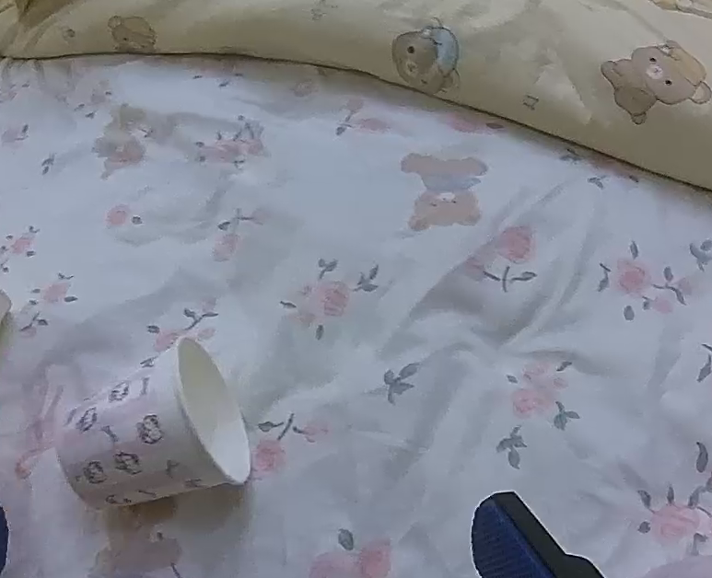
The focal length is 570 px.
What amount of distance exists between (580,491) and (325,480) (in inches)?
4.49

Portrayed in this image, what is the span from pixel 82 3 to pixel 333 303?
1.402 feet

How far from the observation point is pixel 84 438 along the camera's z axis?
216 mm

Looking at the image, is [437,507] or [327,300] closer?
[437,507]

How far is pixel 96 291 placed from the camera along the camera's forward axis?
332 mm

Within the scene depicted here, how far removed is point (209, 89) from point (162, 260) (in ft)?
0.546

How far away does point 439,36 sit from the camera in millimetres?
352

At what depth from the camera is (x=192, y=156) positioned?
0.390 meters

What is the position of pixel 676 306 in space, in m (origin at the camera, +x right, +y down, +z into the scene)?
(0.168, 0.005, 0.260)

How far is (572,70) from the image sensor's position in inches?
12.71

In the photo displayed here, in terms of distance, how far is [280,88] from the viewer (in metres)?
0.415

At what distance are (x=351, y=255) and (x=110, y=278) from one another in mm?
155

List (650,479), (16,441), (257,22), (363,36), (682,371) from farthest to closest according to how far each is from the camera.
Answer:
(257,22) → (363,36) → (16,441) → (682,371) → (650,479)

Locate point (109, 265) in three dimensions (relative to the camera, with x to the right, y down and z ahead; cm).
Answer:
(-15.9, -1.7, 34.4)

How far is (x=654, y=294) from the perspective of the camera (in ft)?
0.878

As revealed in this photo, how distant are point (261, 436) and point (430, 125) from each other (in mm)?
227

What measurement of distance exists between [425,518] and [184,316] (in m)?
0.178

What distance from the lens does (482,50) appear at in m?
0.342

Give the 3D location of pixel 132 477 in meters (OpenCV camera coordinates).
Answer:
(-0.092, 0.079, 0.213)

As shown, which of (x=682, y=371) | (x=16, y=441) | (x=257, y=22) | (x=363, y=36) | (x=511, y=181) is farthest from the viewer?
(x=257, y=22)

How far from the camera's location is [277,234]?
1.096ft

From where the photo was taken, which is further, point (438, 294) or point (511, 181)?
point (511, 181)

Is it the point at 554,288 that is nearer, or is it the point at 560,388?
the point at 560,388
